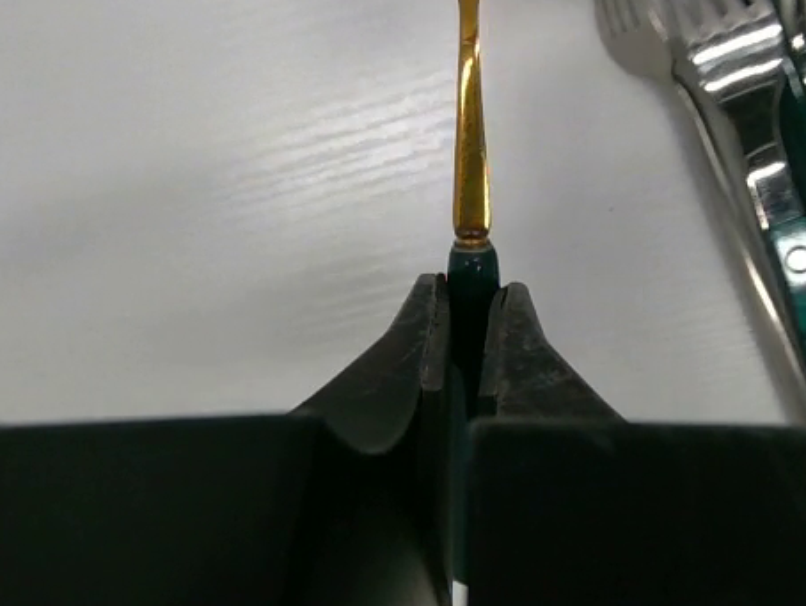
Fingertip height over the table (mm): 61
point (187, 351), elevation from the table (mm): 0
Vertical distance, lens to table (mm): 207
